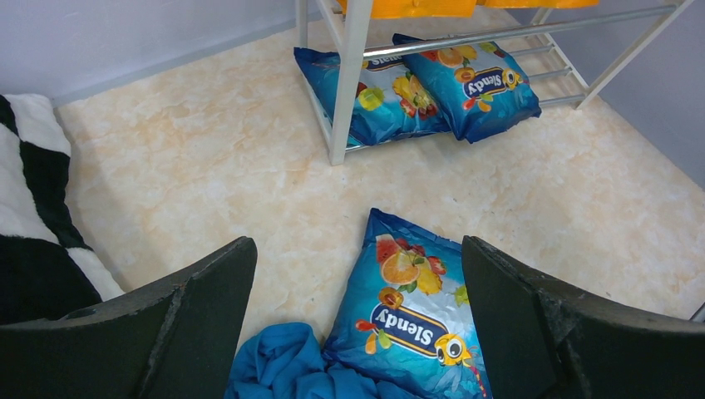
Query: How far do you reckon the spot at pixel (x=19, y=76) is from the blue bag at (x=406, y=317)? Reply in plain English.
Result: The blue bag at (x=406, y=317) lies at a distance from the spot at pixel (x=19, y=76) of about 22.7 inches.
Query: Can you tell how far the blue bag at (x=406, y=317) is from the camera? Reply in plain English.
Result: Along the camera's viewing axis, the blue bag at (x=406, y=317) is 15.0 inches out.
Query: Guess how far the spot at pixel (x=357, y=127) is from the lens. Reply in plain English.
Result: The scene depth at the spot at pixel (x=357, y=127) is 18.4 inches.
